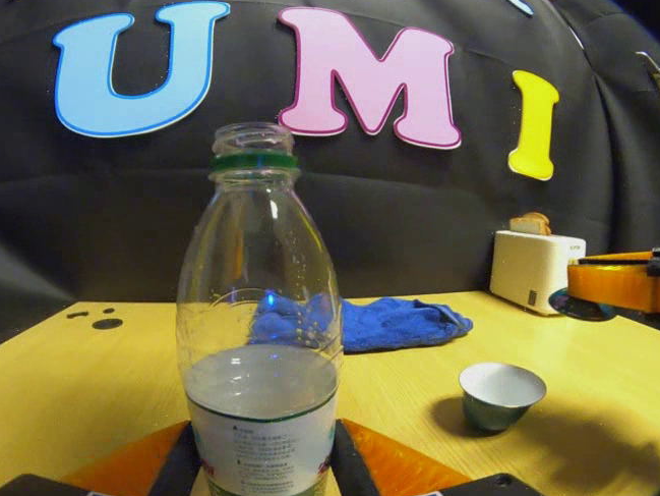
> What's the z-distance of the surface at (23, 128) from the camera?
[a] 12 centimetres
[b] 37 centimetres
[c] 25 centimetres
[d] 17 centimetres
[b]
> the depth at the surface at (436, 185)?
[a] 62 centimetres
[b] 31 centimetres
[a]
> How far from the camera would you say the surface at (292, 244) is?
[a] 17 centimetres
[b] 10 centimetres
[b]
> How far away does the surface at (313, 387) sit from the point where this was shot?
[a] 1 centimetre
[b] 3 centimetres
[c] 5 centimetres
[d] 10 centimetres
[d]
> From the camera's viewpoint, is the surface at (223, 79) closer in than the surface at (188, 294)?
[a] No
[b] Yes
[a]
